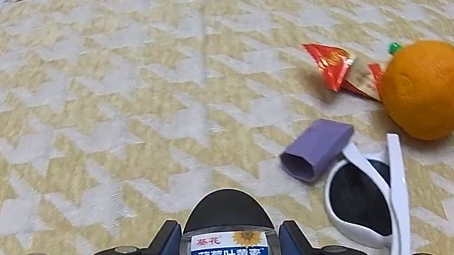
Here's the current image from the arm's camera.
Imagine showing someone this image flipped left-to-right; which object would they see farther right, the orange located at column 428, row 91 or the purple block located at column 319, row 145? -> the purple block
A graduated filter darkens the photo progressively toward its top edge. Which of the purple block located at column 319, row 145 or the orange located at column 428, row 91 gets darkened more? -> the orange
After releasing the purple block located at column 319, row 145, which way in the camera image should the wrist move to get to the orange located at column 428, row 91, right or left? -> right
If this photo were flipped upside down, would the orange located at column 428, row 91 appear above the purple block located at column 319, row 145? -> no
